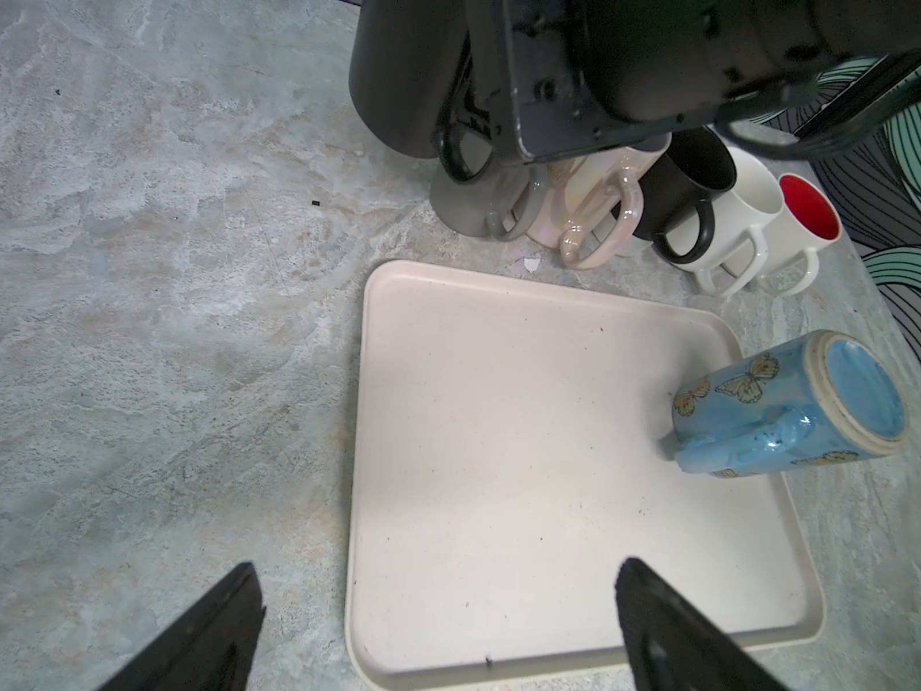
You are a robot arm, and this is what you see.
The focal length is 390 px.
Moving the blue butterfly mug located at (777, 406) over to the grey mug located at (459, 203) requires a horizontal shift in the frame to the left.
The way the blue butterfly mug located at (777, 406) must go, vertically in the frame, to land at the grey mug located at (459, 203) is up.
